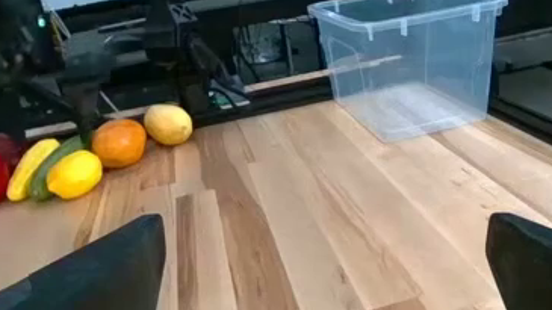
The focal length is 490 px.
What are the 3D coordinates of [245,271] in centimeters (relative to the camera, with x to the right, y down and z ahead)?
(-2.5, 9.6, 40.7)

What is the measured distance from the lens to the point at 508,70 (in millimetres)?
3450

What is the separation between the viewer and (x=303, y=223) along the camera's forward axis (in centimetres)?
46.1

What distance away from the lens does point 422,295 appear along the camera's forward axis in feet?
1.138

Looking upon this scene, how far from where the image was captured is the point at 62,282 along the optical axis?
74 mm

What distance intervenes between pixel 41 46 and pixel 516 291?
534 mm

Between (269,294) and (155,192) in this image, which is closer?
(269,294)

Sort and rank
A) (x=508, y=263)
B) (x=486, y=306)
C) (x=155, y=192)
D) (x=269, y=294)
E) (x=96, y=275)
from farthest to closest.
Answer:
(x=155, y=192), (x=269, y=294), (x=486, y=306), (x=508, y=263), (x=96, y=275)

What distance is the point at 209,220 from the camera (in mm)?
495

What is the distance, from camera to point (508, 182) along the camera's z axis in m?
0.467

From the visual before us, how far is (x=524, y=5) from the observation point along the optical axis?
3.470 meters

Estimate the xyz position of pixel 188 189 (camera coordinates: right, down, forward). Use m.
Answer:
(-0.100, 0.040, 0.566)

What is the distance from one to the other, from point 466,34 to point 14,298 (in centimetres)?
56.1

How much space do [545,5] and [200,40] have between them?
357.6 cm

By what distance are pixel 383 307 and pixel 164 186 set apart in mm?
326

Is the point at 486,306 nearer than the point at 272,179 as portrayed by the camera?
Yes

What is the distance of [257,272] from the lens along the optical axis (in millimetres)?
404

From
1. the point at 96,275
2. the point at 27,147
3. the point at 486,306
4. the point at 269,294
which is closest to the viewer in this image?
the point at 96,275

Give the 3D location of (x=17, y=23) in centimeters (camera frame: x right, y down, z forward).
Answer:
(-26.0, -13.3, 49.8)

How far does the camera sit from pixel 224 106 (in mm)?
771

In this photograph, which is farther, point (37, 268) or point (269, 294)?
point (37, 268)

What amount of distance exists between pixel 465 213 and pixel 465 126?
0.204 metres

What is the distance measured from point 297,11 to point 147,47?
46.0 cm
